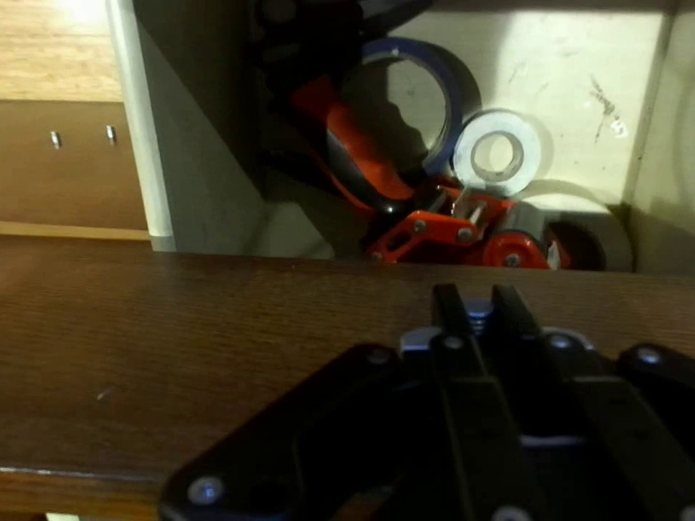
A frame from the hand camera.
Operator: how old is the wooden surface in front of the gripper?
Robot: can't tell from the photo.
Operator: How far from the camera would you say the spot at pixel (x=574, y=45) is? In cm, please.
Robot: 34 cm.
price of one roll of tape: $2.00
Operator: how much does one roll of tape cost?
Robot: one roll of tape costs $2.00.
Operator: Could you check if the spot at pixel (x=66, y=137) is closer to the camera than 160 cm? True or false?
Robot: True.
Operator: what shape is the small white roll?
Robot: it's round like a ring, with a hole through the middle.
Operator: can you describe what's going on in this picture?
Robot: a black gripper is held over a dark brown wooden edge, in front of an open, light-coloured compartment. inside are some rolls that look like tape, along with a red and black tool. part of the compartment is in deep shadow.
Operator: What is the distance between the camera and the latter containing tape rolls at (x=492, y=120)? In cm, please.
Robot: 36 cm.
